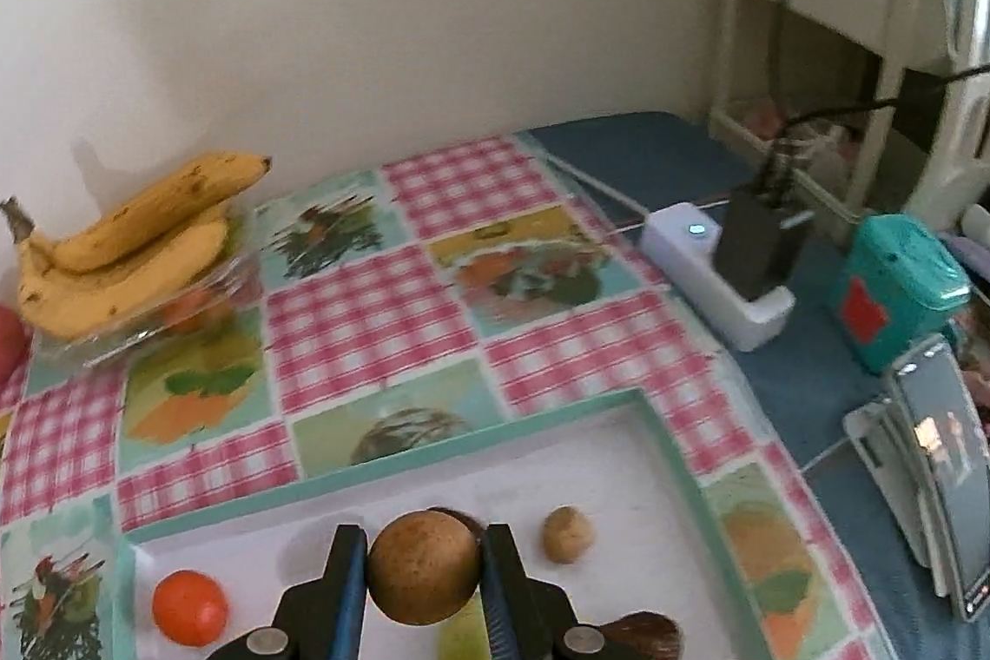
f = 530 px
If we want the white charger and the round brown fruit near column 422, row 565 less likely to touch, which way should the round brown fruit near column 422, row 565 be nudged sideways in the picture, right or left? Left.
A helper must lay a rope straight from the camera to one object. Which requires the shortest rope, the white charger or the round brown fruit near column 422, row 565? The round brown fruit.
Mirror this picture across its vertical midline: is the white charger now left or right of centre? Left.
